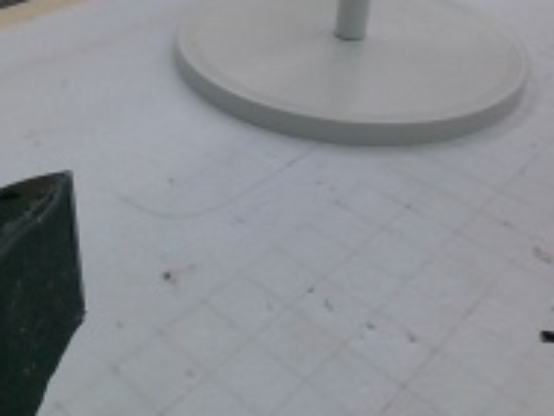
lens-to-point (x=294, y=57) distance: 35.1 centimetres
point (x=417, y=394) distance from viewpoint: 20.0 centimetres
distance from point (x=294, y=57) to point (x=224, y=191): 11.5 centimetres
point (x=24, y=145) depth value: 29.2 centimetres
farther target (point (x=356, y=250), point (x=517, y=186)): point (x=517, y=186)
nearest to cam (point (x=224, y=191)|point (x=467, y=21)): point (x=224, y=191)
